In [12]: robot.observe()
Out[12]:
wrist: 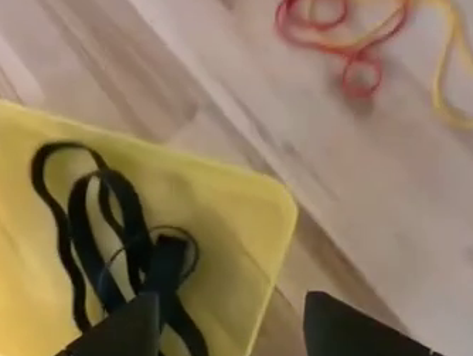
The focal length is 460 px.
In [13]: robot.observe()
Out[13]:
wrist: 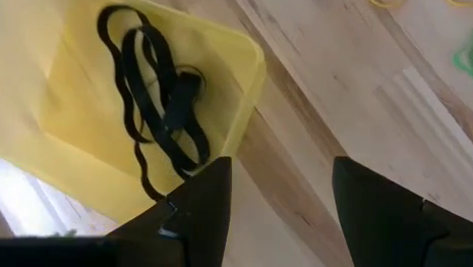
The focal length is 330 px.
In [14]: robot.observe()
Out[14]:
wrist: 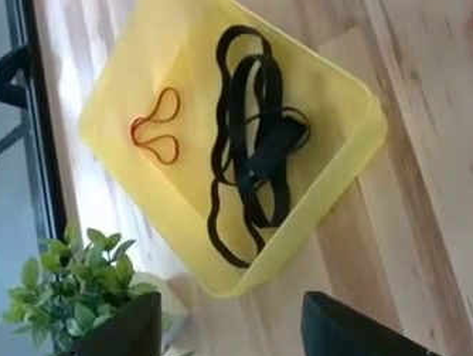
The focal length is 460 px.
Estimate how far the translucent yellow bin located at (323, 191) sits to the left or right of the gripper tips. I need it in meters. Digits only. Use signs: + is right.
0.077

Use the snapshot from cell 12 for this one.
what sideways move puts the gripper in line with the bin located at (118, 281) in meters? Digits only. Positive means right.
-0.063

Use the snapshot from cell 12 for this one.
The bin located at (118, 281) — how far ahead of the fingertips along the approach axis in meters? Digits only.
0.175

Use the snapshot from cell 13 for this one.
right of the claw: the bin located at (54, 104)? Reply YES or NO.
NO.

